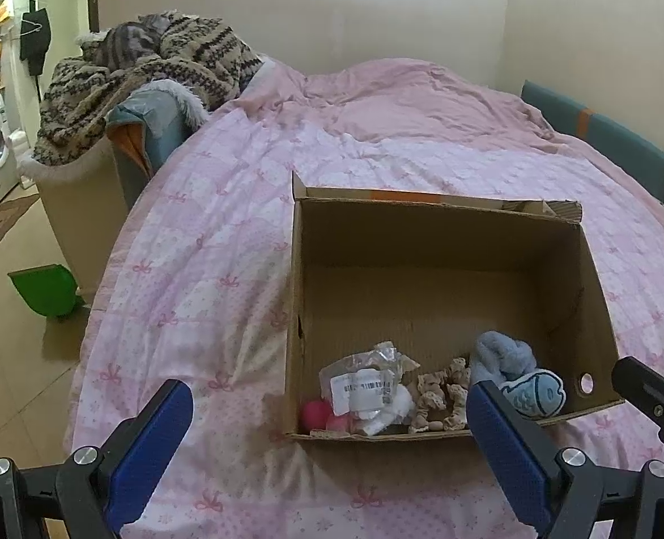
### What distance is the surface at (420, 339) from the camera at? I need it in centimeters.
33.0 cm

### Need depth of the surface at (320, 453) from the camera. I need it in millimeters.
260 mm

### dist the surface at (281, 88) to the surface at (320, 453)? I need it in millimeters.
1115 mm

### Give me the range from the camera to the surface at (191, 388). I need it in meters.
0.298 m

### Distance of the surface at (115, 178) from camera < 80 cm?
Yes

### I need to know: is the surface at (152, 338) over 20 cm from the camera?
Yes

